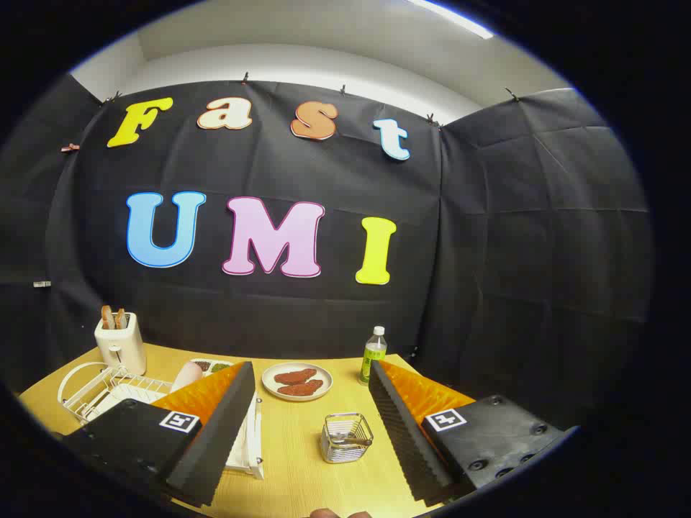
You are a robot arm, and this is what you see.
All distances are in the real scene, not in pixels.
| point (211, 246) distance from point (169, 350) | 449 millimetres. |
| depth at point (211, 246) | 677 millimetres. |
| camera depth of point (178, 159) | 607 millimetres. |
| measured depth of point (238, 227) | 708 millimetres. |
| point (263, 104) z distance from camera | 711 millimetres. |
